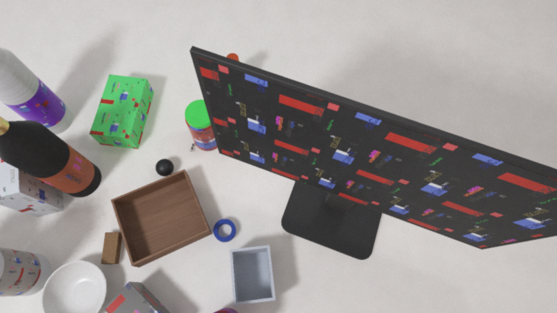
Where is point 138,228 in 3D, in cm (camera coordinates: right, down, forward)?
(-32.2, 16.5, 81.3)

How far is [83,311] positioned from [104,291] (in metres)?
0.058

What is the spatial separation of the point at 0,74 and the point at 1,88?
0.110ft

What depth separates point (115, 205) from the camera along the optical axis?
0.786 m

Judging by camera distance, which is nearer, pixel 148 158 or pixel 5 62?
pixel 5 62

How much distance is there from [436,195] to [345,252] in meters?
0.321

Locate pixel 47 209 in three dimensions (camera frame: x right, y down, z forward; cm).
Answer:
(-51.5, 11.7, 78.5)

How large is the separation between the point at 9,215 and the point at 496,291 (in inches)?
44.25

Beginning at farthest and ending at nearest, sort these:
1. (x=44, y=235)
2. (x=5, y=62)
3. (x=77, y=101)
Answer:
(x=77, y=101)
(x=44, y=235)
(x=5, y=62)

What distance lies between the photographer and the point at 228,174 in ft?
2.864

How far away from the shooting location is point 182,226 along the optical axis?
2.691 ft

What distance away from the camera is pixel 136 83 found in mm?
873

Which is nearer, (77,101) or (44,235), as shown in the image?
(44,235)

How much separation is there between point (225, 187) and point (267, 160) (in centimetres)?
22.3

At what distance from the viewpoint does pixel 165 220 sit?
82.3 centimetres

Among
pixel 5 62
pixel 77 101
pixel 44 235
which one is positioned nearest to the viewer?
pixel 5 62

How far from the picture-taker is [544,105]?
38.96 inches

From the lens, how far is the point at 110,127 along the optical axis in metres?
0.828

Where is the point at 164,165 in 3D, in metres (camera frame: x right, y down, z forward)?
(-0.267, 0.022, 0.829)

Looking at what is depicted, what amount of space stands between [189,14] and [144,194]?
21.73 inches

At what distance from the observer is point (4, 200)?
26.78 inches

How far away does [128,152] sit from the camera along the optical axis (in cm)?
88.0
